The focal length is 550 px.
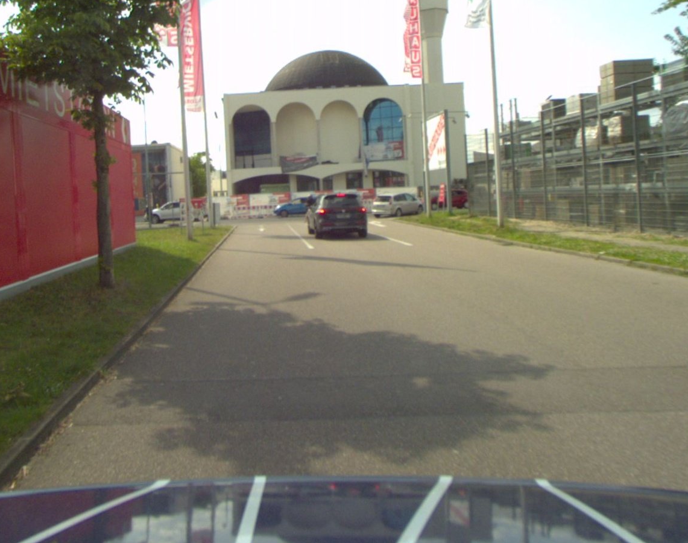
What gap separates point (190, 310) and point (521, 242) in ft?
35.3

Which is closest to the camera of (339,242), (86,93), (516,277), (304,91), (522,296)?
(86,93)

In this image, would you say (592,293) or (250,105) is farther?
(250,105)

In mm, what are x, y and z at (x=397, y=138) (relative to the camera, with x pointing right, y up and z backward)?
(4837, 13021, -53848)

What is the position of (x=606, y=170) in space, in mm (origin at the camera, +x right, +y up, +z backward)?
(7658, 3108, -17545)

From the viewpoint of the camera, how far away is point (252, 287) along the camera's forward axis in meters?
10.3

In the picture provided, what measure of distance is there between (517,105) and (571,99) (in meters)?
6.47

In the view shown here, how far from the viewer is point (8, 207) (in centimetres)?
716

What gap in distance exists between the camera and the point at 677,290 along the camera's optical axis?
30.5 ft

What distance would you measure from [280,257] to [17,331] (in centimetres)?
896

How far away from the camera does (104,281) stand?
8260 millimetres

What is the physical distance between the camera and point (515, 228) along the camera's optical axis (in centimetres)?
1934

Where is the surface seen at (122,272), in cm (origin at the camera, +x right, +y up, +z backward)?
(-448, -2, -1058)

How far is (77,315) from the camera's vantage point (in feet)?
22.6

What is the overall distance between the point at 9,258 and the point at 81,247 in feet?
9.88

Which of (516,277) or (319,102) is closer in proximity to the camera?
(516,277)

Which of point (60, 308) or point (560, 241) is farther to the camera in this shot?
point (560, 241)

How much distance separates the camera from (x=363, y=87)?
170ft

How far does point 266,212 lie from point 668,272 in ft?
114

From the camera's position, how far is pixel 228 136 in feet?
166

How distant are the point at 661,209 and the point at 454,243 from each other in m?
5.22

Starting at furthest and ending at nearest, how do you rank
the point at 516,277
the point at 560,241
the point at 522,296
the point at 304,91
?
the point at 304,91 > the point at 560,241 > the point at 516,277 > the point at 522,296

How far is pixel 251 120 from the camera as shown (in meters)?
56.7
